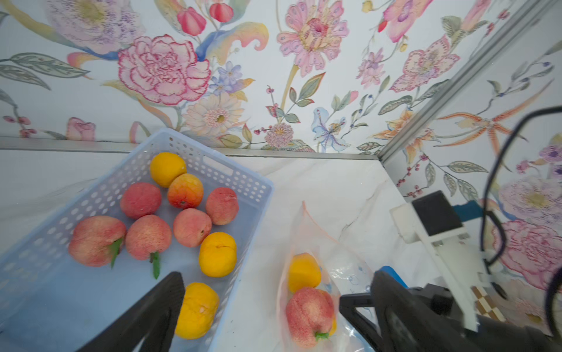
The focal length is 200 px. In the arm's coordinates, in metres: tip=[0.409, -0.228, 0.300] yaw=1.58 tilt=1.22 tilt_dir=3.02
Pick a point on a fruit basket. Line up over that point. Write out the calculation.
Fruit basket: pixel (61, 298)
Going straight down, the gripper lands at: (223, 328)
Offset right in the picture ≈ -0.210 m
Offset up in the picture ≈ 0.031 m
Picture right, in the arm's axes = (cos(yaw), sin(yaw)) = (cos(1.58), sin(1.58)) = (-0.009, 1.000)
Picture up, in the arm's axes = (-sin(yaw), cos(yaw)) = (-1.000, -0.009)
Move = offset right × picture right + offset up × picture up = -0.210 × (-0.009, 1.000) + 0.031 × (-1.000, -0.009) = (-0.029, -0.210) m
New position = tip + move = (0.409, -0.228) + (-0.029, -0.210) = (0.380, -0.438) m
Distance to move = √((-0.029)² + (-0.210)²) = 0.212 m
Already lined up (within 0.02 m)? 0.212 ≥ 0.02, so no
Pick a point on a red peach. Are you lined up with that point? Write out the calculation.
Red peach: pixel (192, 223)
Going straight down, the gripper lands at: (223, 328)
Offset right in the picture ≈ -0.071 m
Offset up in the picture ≈ 0.131 m
Picture right, in the arm's axes = (cos(yaw), sin(yaw)) = (cos(1.58), sin(1.58)) = (-0.009, 1.000)
Picture up, in the arm's axes = (-sin(yaw), cos(yaw)) = (-1.000, -0.009)
Move = offset right × picture right + offset up × picture up = -0.071 × (-0.009, 1.000) + 0.131 × (-1.000, -0.009) = (-0.130, -0.072) m
New position = tip + move = (0.409, -0.228) + (-0.130, -0.072) = (0.279, -0.300) m
Distance to move = √((-0.130)² + (-0.072)²) = 0.149 m
Lined up (within 0.02 m)? 0.149 ≥ 0.02, so no
